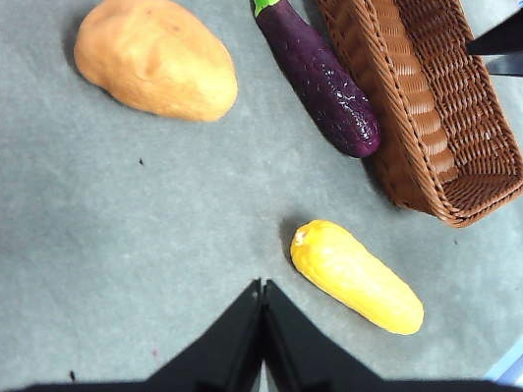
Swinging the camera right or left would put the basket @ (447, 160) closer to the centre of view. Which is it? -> Right.
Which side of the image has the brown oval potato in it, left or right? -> Left.
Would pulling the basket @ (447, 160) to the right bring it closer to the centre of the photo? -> No.
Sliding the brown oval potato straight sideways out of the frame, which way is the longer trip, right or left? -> Right.
